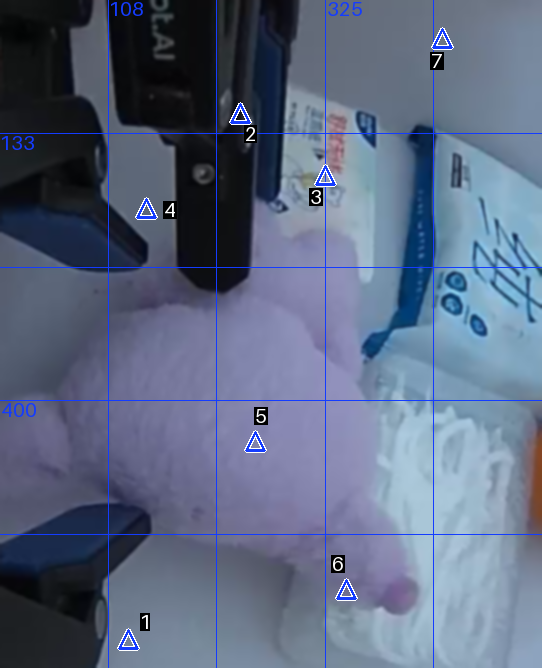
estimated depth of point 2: 134 mm
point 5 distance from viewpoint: 140 mm
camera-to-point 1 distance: 179 mm
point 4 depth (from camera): 236 mm
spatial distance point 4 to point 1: 135 mm
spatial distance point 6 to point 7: 199 mm
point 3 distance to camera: 244 mm
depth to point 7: 253 mm
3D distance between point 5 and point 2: 63 mm
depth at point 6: 160 mm
